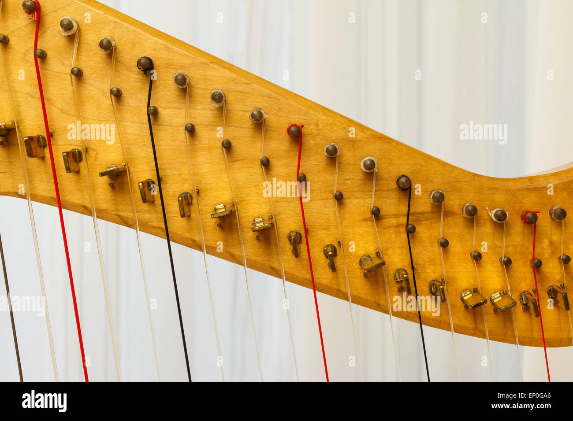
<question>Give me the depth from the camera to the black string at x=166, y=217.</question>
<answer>~32.0 centimetres</answer>
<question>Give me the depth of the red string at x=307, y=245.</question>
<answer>~31.8 centimetres</answer>
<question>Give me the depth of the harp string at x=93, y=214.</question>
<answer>~31.9 centimetres</answer>
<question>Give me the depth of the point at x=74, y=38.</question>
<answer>~31.2 centimetres</answer>
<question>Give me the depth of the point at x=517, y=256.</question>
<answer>~32.5 centimetres</answer>
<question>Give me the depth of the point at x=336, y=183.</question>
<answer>~31.7 centimetres</answer>
